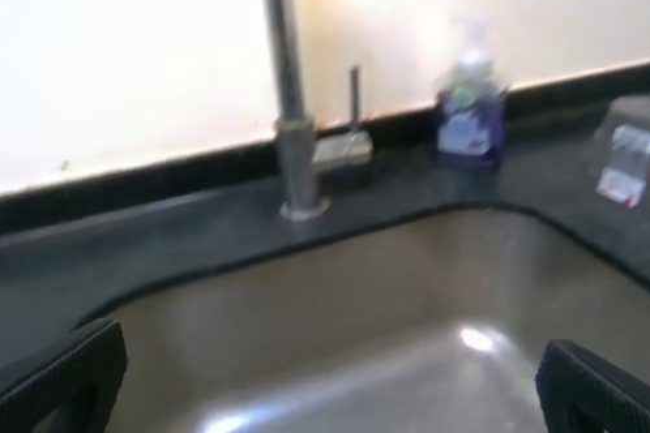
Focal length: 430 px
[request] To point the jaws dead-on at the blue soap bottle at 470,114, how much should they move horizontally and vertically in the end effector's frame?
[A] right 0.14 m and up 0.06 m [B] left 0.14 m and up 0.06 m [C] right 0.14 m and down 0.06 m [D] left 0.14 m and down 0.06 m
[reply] [C] right 0.14 m and down 0.06 m
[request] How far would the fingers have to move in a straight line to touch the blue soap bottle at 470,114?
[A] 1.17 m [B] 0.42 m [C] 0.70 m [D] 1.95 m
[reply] [B] 0.42 m
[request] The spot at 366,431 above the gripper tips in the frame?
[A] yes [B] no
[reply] [B] no
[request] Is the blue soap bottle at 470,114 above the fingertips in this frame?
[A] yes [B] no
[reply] [A] yes
